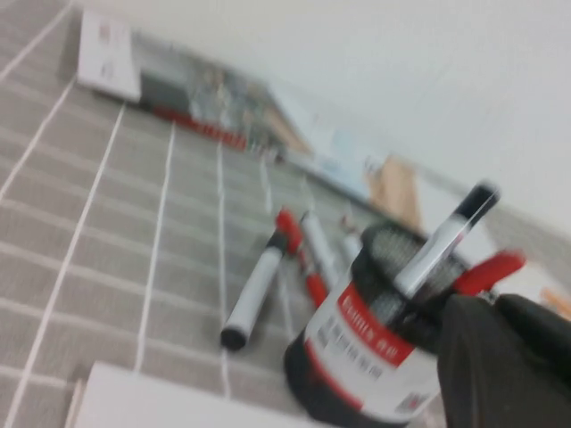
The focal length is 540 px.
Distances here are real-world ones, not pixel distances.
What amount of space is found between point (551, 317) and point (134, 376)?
211 millimetres

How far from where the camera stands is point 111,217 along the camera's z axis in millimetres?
362

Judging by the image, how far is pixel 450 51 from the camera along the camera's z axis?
74.0cm

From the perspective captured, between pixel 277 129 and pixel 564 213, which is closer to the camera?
pixel 277 129

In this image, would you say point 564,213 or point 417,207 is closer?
point 417,207

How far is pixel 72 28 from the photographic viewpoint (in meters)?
0.599

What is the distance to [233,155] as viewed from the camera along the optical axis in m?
0.538

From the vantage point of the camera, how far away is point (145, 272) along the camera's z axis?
13.12 inches

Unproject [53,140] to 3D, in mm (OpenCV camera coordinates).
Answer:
(-167, -60, 403)

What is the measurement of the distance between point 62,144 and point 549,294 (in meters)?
0.527

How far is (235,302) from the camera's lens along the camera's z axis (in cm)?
35.2

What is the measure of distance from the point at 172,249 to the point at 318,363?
130 millimetres

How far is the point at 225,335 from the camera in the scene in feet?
1.010

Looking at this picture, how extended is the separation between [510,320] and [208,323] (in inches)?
9.59

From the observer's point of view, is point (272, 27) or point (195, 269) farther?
point (272, 27)

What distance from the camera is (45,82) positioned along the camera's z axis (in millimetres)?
469

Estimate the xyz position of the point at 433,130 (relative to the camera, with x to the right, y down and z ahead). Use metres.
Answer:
(0.228, -0.136, 0.810)

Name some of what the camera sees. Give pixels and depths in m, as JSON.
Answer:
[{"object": "holder", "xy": [370, 352], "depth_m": 0.277}, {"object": "pen", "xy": [445, 243], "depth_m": 0.311}]
